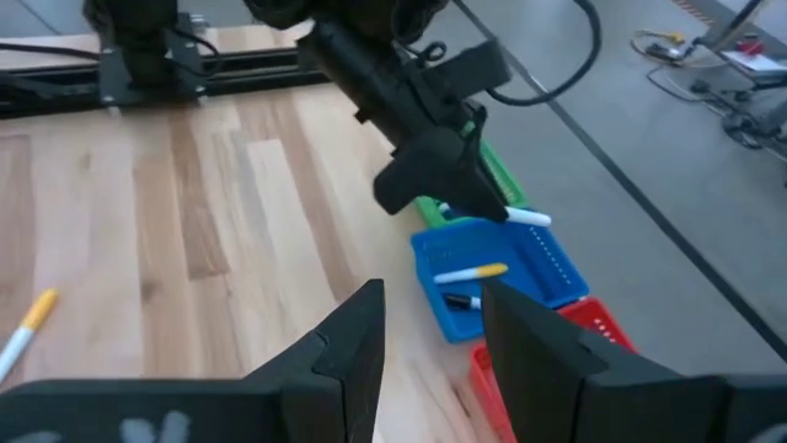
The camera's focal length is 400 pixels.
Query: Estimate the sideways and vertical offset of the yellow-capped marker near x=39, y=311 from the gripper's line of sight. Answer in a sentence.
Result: Before approaching the yellow-capped marker near x=39, y=311, the arm must first move 326 mm left and 140 mm down.
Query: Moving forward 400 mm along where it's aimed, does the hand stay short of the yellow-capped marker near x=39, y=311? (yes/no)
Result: No
